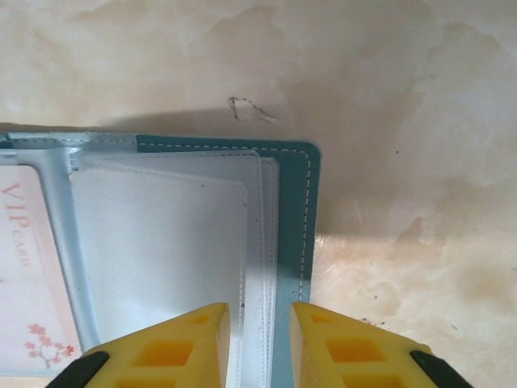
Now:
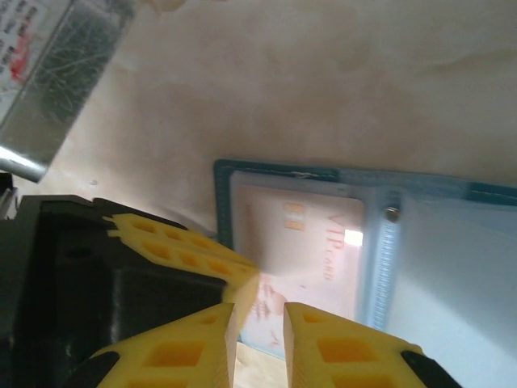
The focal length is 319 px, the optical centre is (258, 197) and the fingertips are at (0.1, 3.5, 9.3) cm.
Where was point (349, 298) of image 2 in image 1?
[56, 281]
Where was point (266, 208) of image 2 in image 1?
out of view
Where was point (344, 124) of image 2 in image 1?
[3, 79]
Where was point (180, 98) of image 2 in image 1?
out of view
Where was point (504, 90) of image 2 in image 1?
[149, 42]
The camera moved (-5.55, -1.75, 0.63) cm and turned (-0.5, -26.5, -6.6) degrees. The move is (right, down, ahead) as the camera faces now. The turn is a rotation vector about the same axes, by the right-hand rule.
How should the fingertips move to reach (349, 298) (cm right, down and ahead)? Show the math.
In image 1: (56, 281)
Lens distortion: small
With the camera's turn undone = (56, 281) rotated by (0.5, 26.5, 6.6) degrees = (219, 253)
Shift in x = 219 - 349 = -130 px
Pixels from centre = 219 - 258 = -39 px
Depth = (focal length · move right - pixels from centre · move ahead) / shift = (319 · (-5.55) - (-39) · 0.63) / (-130) = (-1770.45 - (-24.57)) / (-130) = -1745.88 / (-130) = 13.4 cm
Right of the camera = (x - centre x) · depth / focal length = (349 - 258) · 13.4 / 319 = 3.8 cm
Down from the camera = (y - centre y) · depth / focal length = (298 - 197) · 13.4 / 319 = 4.2 cm
Offset = (right, down, depth) - fingertips = (3.8, 4.2, 13.4) - (0.1, 3.5, 9.3) = (3.7, 0.7, 4.1) cm
Between the fingers? no
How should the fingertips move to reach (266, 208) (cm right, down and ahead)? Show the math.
In image 1: out of view, so can't triangulate
Estimated depth ≈ 13.6 cm
Right of the camera = (x - centre x) · depth / focal length = (266 - 258) · 13.6 / 319 = 0.3 cm
Down from the camera = (y - centre y) · depth / focal length = (208 - 197) · 13.6 / 319 = 0.5 cm
Offset = (right, down, depth) - fingertips = (0.3, 0.5, 13.6) - (0.1, 3.5, 9.3) = (0.2, -3.0, 4.3) cm
Between the fingers? no
